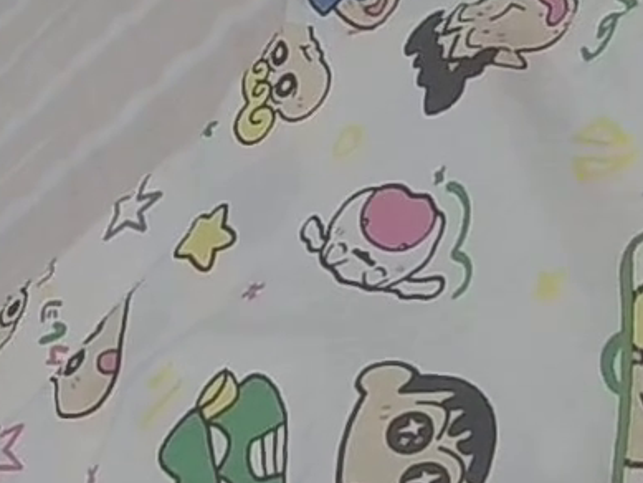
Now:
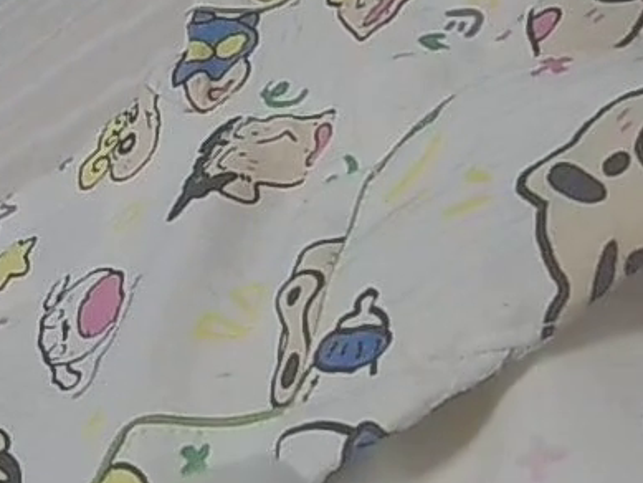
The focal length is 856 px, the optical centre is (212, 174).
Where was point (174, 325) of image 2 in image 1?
[550, 180]
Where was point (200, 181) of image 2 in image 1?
[453, 67]
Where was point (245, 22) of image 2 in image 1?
out of view
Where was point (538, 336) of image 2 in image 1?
out of view
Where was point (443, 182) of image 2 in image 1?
out of view
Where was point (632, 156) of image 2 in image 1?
out of view
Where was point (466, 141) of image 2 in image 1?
out of view
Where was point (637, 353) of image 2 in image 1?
out of view
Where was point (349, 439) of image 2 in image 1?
out of view
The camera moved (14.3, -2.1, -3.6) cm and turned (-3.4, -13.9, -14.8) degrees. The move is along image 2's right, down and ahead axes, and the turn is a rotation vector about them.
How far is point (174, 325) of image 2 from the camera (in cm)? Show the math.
Match in image 1: (550, 180)
Lens distortion: too large to triangulate
Estimated depth ≈ 22.0 cm
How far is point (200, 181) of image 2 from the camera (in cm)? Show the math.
Match in image 1: (453, 67)
Lens distortion: small
Corrected for the turn = (453, 67) rotated by (3.4, 13.9, 14.8) degrees = (729, 103)
Parallax in x = 729 - 200 = 529 px
Pixels from centre = 729 - 212 = 517 px
Depth = (focal length * move right - pixels from centre * move ahead) / parallax = (856 * 14.3 - 517 * (-3.6)) / 529 = (12240.8 - (-1861.2)) / 529 = 14102 / 529 = 26.7 cm
